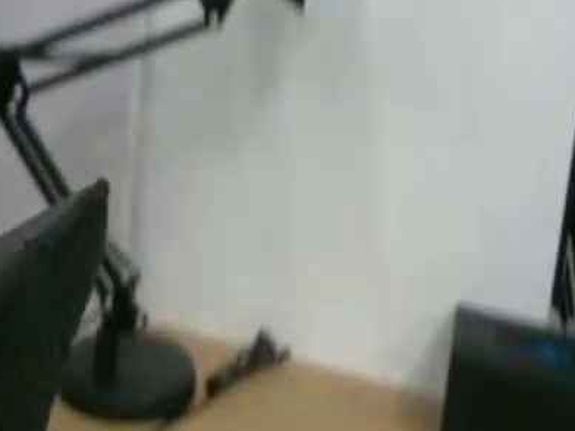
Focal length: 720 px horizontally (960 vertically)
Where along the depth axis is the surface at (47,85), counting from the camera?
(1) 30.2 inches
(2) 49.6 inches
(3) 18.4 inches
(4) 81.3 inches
(1) 30.2 inches
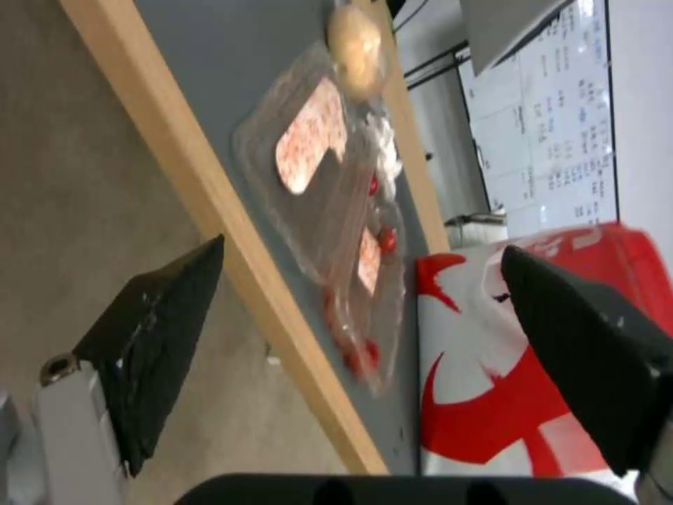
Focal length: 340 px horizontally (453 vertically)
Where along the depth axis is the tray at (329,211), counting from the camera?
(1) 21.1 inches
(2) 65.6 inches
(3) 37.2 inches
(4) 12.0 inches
(4) 12.0 inches
